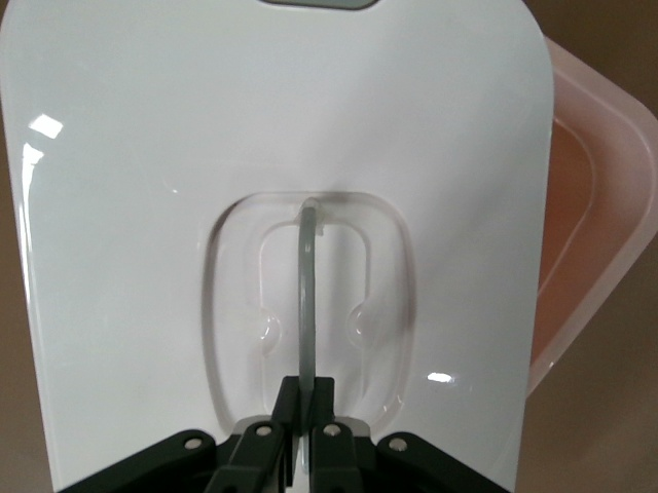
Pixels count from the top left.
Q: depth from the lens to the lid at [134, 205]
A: about 15.9 centimetres
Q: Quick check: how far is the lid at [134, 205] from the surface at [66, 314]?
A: about 5.3 centimetres
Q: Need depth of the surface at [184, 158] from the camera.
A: about 15.9 centimetres
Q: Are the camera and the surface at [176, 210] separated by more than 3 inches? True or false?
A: true
